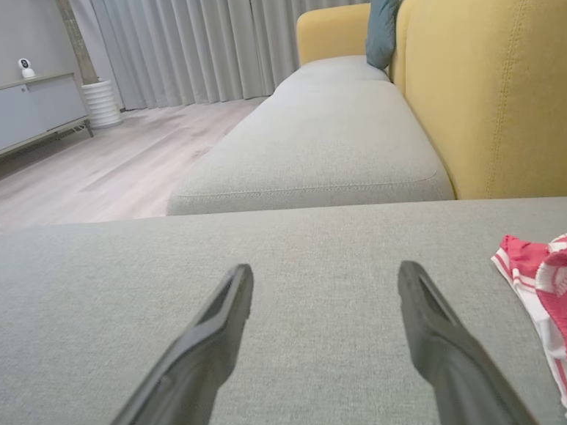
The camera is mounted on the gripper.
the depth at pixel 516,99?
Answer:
48.2 centimetres
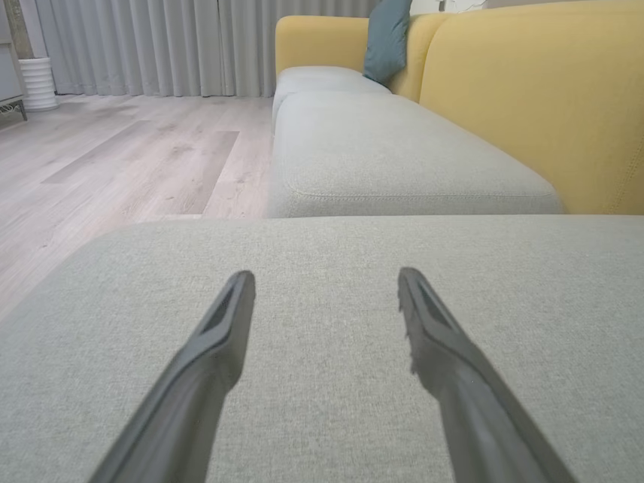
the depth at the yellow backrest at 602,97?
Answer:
65.0 centimetres
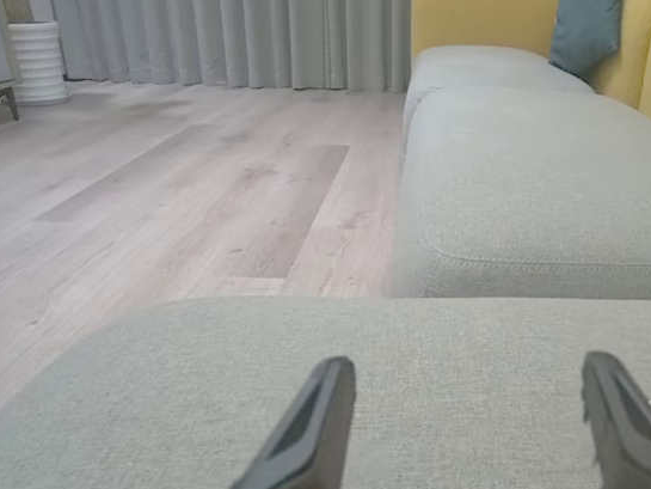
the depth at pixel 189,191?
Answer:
195.5 centimetres
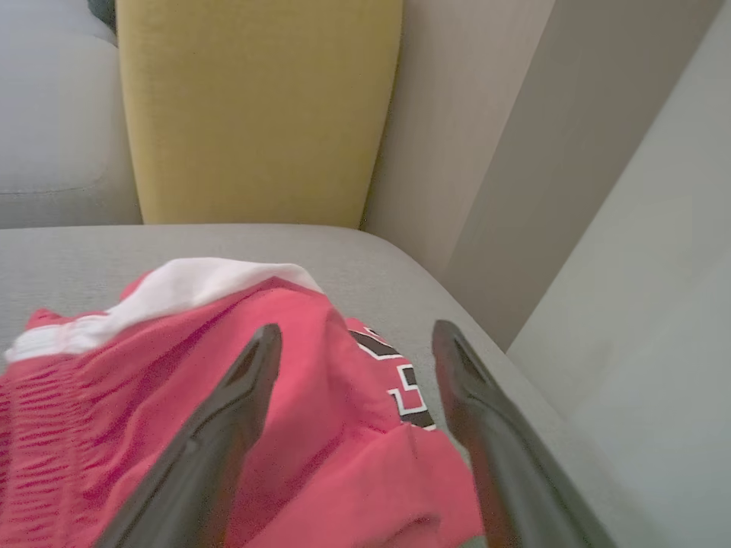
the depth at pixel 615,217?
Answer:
49.1 centimetres
